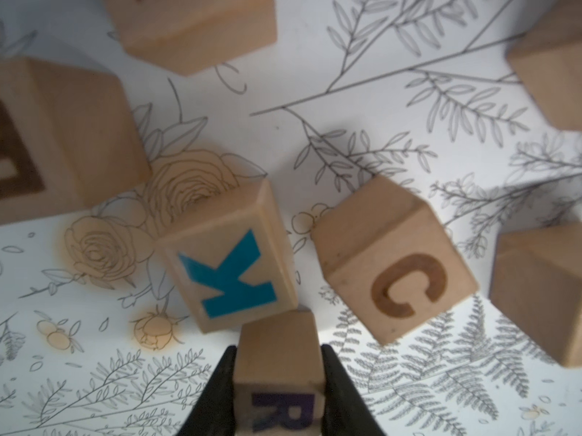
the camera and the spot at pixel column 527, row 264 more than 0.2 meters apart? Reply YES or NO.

NO.

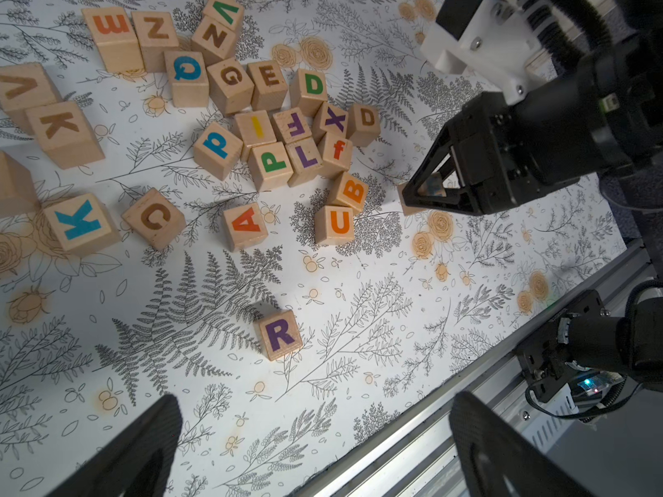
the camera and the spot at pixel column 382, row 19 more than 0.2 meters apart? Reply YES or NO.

YES.

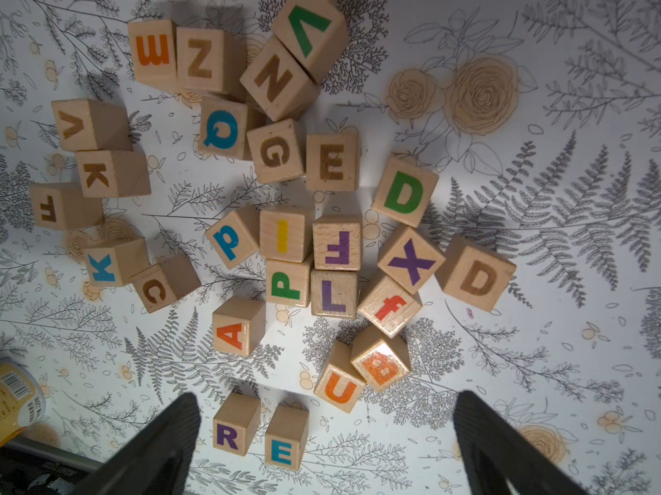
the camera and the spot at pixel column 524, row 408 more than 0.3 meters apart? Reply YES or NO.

NO.

